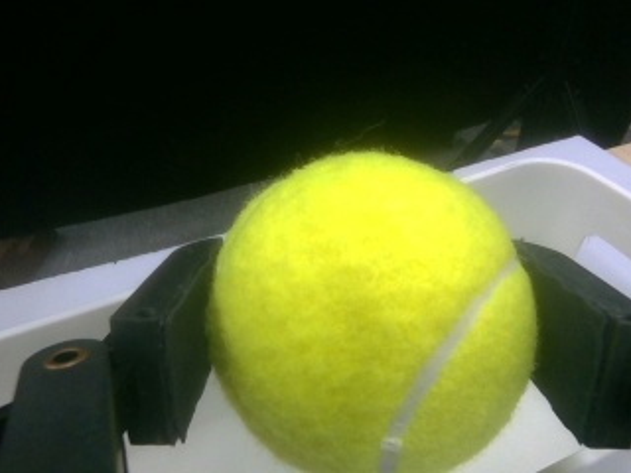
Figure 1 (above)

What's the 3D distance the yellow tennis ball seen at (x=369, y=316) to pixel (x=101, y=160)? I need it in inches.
45.2 inches
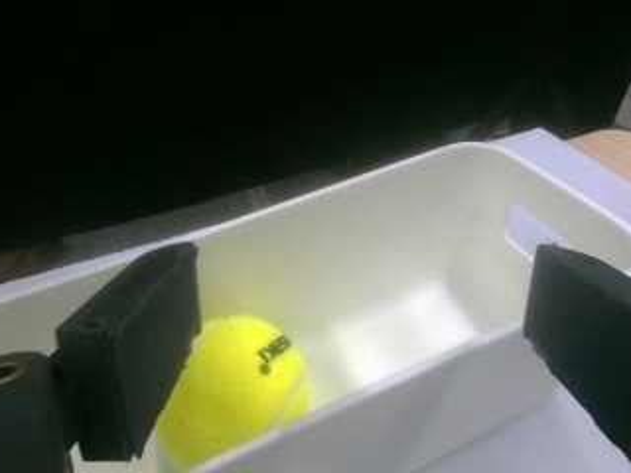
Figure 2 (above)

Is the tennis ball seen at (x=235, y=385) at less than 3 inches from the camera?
No
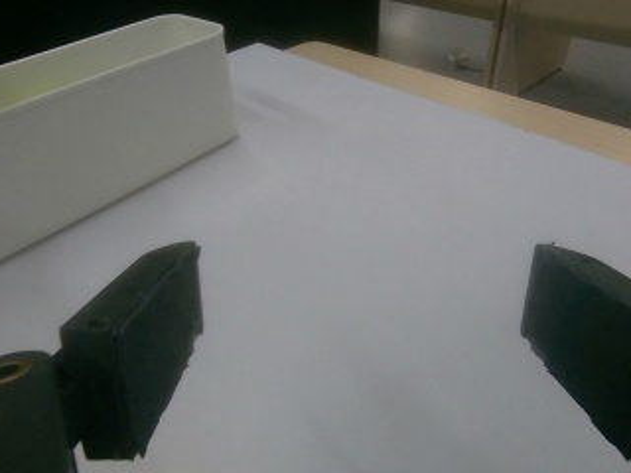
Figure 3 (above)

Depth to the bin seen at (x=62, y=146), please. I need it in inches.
11.6 inches
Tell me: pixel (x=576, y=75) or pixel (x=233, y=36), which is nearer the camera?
Pixel (x=233, y=36)
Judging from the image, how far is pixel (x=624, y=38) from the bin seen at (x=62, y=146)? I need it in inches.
68.1 inches
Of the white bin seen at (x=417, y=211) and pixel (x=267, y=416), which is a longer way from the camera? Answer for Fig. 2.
The white bin seen at (x=417, y=211)
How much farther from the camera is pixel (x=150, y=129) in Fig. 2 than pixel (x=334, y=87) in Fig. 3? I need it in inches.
22.9 inches
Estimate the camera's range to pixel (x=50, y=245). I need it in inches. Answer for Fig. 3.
12.3 inches
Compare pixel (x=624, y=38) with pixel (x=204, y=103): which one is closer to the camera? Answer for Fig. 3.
Pixel (x=204, y=103)
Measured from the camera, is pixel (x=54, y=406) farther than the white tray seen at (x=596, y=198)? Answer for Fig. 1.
No
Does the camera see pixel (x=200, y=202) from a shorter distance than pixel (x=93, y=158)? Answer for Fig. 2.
No
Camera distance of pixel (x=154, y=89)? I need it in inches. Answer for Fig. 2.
39.0 inches
